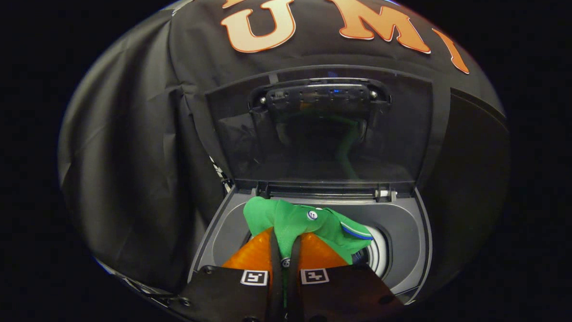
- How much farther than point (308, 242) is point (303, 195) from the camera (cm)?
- I'd say 14.3 cm.
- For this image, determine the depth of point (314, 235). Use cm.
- I'd say 12.2 cm.
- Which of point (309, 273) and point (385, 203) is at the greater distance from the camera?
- Probably point (385, 203).
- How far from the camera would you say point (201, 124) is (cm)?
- 64.8 cm, roughly.
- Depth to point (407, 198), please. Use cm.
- The camera is 20.3 cm from point (407, 198).
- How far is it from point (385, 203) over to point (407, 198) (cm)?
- Straight line: 4.9 cm.
